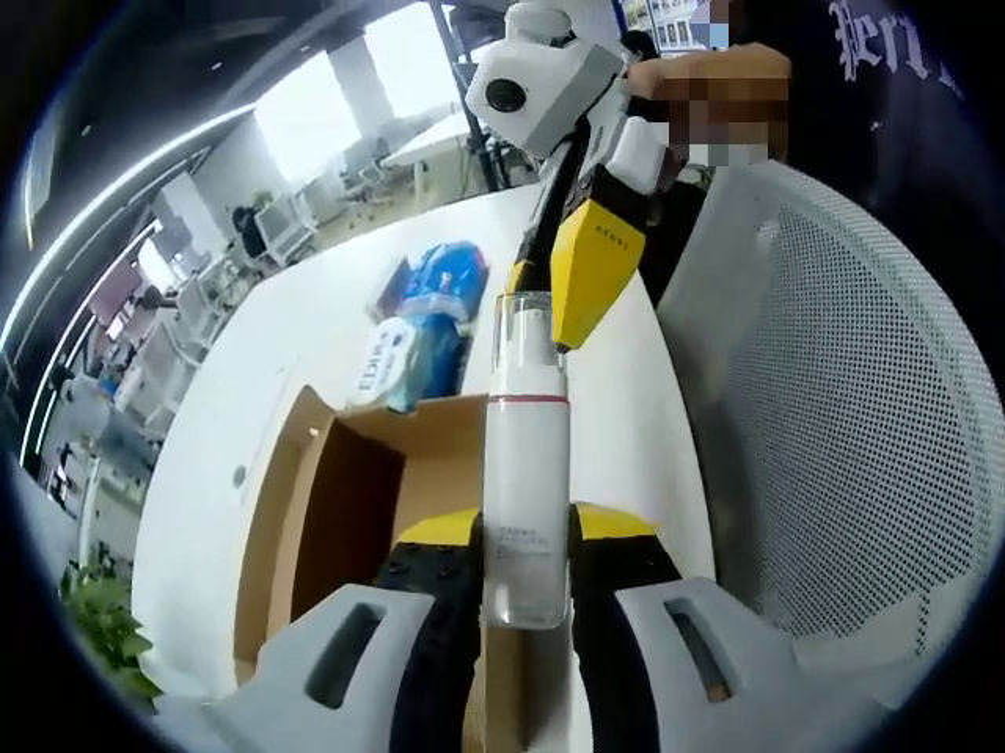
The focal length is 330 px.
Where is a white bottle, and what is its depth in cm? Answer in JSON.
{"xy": [525, 485], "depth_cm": 9.8}
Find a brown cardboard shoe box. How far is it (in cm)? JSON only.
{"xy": [354, 477], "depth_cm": 25.6}
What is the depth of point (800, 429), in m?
0.159
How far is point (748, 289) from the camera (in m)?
0.215
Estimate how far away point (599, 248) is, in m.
0.103
